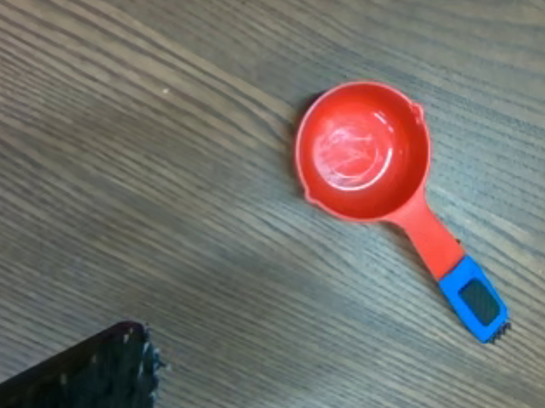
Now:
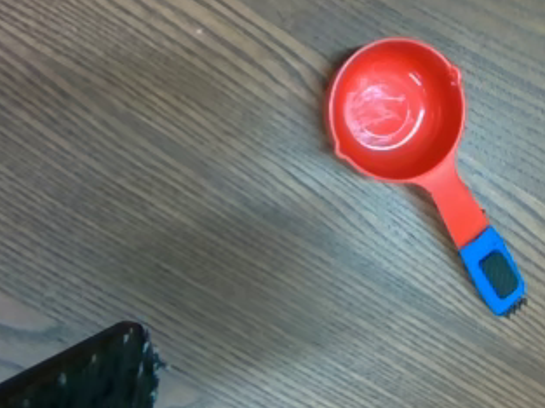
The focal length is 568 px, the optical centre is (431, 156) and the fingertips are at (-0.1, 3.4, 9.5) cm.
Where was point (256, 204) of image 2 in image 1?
[234, 255]
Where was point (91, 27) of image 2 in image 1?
[58, 96]
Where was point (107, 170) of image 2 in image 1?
[82, 234]
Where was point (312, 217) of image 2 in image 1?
[290, 262]
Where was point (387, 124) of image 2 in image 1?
[357, 164]
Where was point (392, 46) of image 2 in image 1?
[354, 89]
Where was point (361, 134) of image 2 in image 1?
[331, 177]
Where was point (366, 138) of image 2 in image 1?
[337, 180]
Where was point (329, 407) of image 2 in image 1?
out of view
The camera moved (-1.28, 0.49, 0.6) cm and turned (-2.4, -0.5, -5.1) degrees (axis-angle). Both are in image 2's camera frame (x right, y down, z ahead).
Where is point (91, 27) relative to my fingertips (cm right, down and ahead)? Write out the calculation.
In image 1: (58, 96)
Lens distortion: small
Corrected for the turn = (58, 96) rotated by (2.4, 0.5, 5.1) degrees = (71, 39)
Disparity in x = 71 - 91 = -20 px
Pixels from centre = 71 - 431 = -360 px
Depth = (focal length * move right - pixels from centre * move ahead) / disparity = (568 * (-1.28) - (-360) * 0.6) / (-20) = (-727.04 - (-216)) / (-20) = -511.04 / (-20) = 25.6 cm
Right of the camera: about -15.5 cm
Down from the camera: about -5.9 cm
From the fingertips = (right, down, depth) - fingertips = (-15.5, -5.9, 25.6) - (-0.1, 3.4, 9.5) = (-15.4, -9.3, 16.1) cm
If I closed now, would that point be between the fingertips? no
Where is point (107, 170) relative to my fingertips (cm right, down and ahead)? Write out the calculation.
In image 1: (82, 234)
Lens distortion: small
Corrected for the turn = (82, 234) rotated by (2.4, 0.5, 5.1) degrees = (86, 179)
Disparity in x = 86 - 107 = -21 px
Pixels from centre = 86 - 431 = -345 px
Depth = (focal length * move right - pixels from centre * move ahead) / disparity = (568 * (-1.28) - (-345) * 0.6) / (-21) = (-727.04 - (-207)) / (-21) = -520.04 / (-21) = 24.8 cm
Right of the camera: about -14.3 cm
Down from the camera: about 0.6 cm
From the fingertips = (right, down, depth) - fingertips = (-14.3, 0.6, 24.8) - (-0.1, 3.4, 9.5) = (-14.2, -2.8, 15.3) cm
If I closed now, would that point be between the fingertips? no
